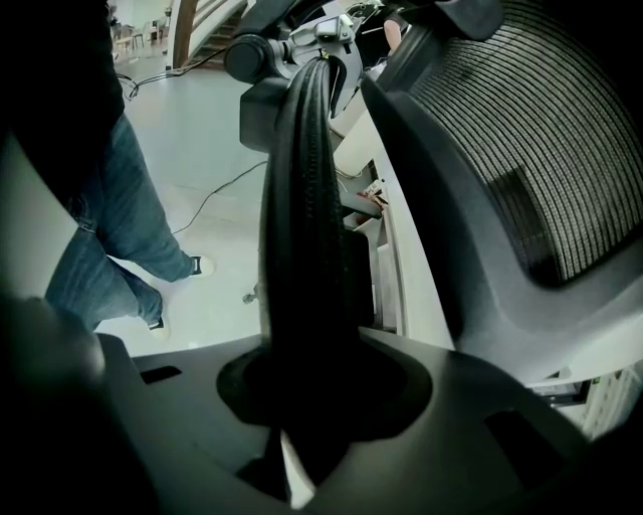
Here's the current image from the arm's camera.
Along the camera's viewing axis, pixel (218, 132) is 73.2 cm out.
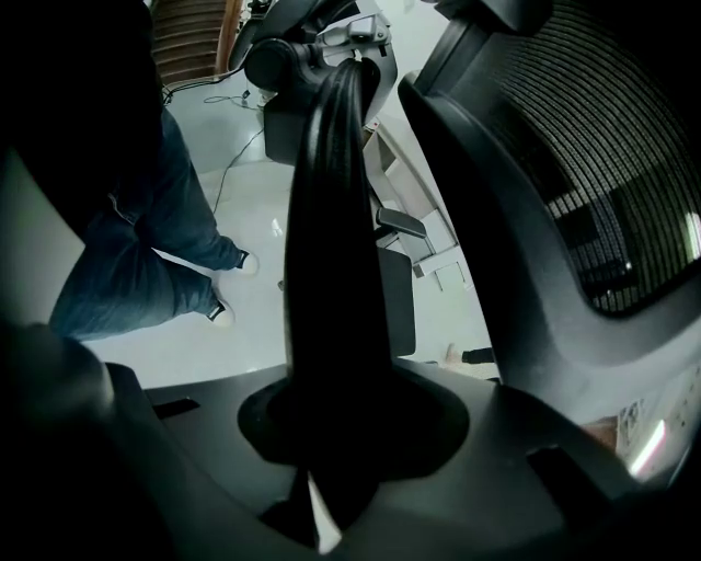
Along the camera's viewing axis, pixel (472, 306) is 172.0 cm out.
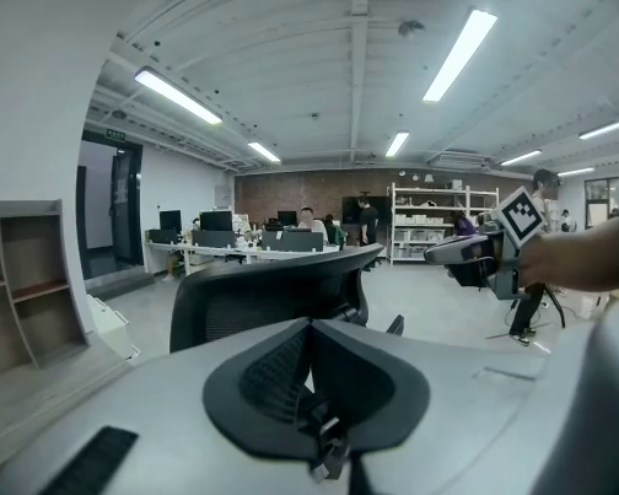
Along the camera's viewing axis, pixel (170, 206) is 354.8 cm out.
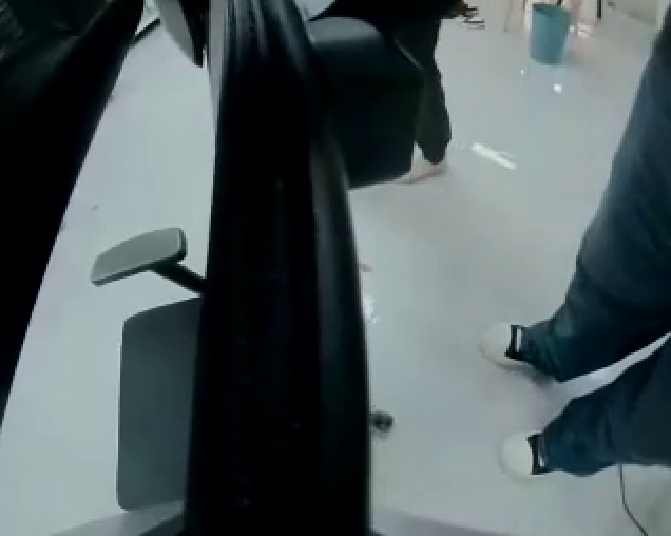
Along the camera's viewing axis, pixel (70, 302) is 138.7 cm out.
